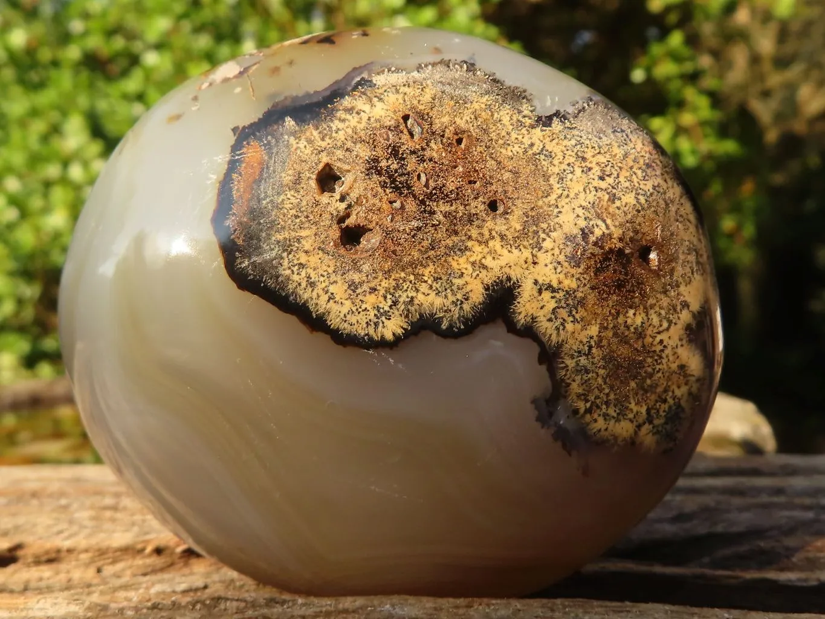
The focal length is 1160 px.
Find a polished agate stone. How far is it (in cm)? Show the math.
Location: (391, 315)
Endpoints: (64, 280), (718, 355)
Apparent span = √((718 − 64)² + (355 − 280)²) = 658 px
Actual span ≈ 7.3 cm
Depth = focal length × actual span ÷ apparent span = 1160 × 7.3 ÷ 658 = 12.9 cm
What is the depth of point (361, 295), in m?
0.12
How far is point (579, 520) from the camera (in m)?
0.13
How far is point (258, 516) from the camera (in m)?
0.13
